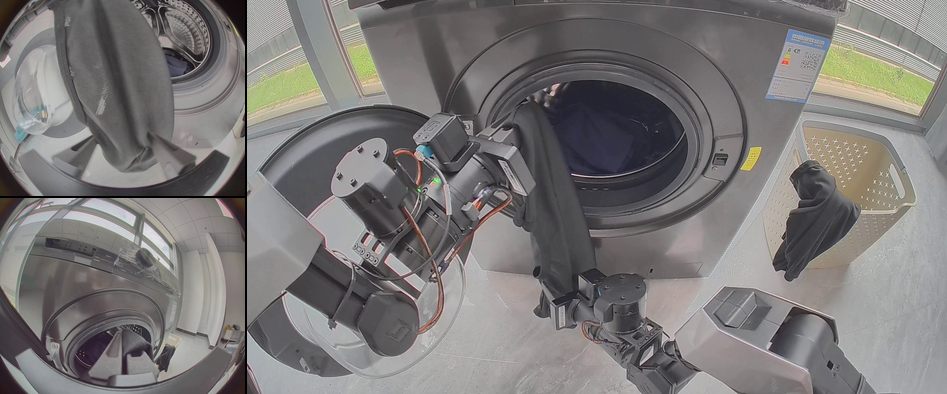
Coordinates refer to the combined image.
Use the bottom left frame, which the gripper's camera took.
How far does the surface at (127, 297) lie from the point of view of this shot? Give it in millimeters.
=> 169
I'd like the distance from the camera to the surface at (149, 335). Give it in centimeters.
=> 22.3
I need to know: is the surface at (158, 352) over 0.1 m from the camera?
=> yes
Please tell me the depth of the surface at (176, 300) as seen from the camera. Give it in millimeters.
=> 294
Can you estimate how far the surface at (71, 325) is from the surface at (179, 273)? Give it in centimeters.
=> 242.8
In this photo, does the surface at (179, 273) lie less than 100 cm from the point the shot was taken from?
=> no
